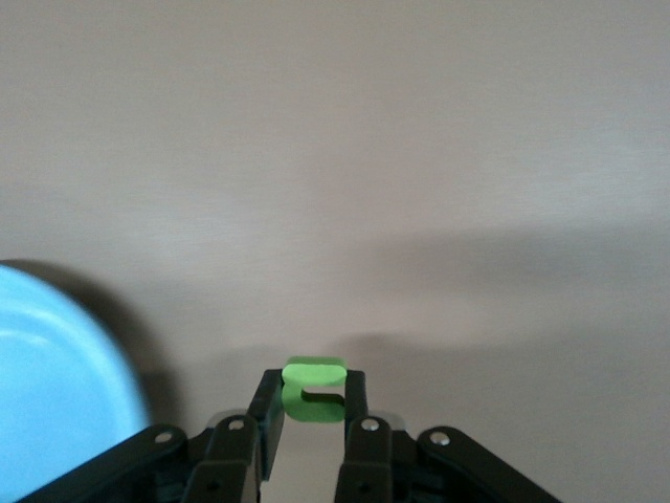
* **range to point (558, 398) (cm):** 21.1
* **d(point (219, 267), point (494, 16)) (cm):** 19.6
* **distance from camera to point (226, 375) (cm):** 22.0
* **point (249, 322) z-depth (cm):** 21.9
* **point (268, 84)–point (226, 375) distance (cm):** 15.8
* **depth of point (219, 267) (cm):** 21.9
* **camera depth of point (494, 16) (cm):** 20.9
